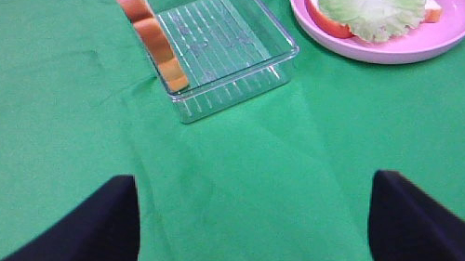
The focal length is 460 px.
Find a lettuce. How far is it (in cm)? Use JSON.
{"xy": [378, 12], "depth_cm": 49.6}
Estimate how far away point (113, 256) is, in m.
0.10
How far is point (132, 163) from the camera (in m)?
0.42
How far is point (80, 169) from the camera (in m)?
0.42
